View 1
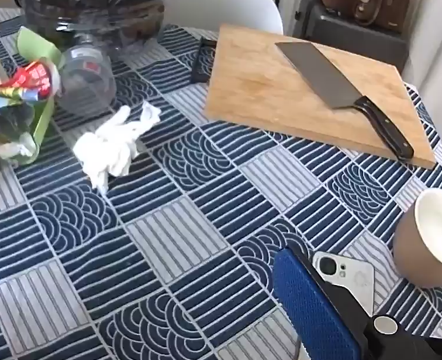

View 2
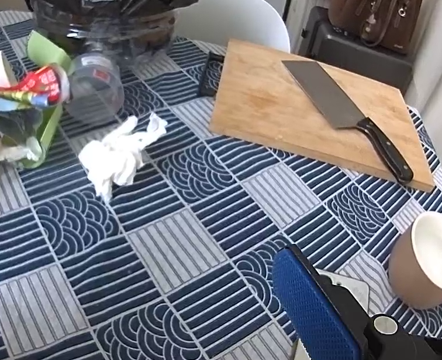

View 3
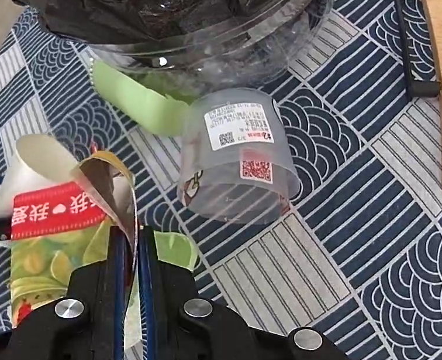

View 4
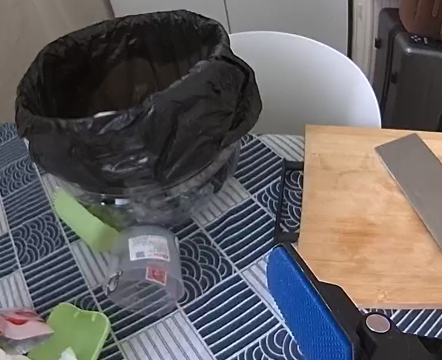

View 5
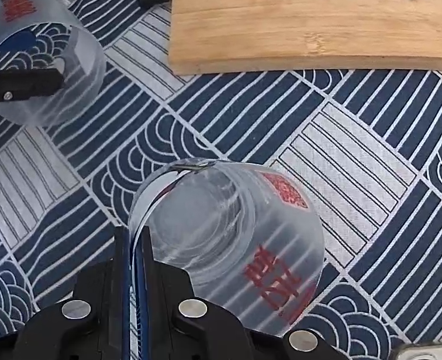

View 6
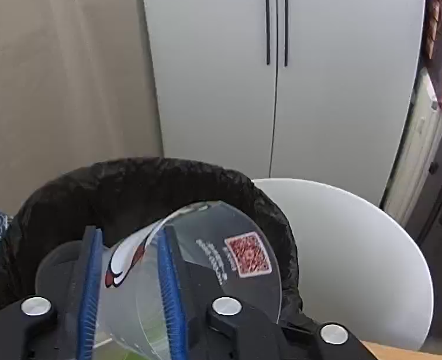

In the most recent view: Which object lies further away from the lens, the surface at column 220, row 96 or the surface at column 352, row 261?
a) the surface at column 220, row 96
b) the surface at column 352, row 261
a)
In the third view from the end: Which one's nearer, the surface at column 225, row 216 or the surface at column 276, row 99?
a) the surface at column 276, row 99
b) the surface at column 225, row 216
b)
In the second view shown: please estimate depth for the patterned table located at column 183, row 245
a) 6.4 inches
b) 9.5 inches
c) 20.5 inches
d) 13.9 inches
d)
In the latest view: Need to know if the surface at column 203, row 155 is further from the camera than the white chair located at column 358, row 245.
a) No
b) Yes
b)
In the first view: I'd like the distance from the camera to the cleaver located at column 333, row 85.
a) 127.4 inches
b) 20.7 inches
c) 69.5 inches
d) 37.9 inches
b)
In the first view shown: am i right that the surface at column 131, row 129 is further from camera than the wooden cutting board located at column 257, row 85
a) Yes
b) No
b)
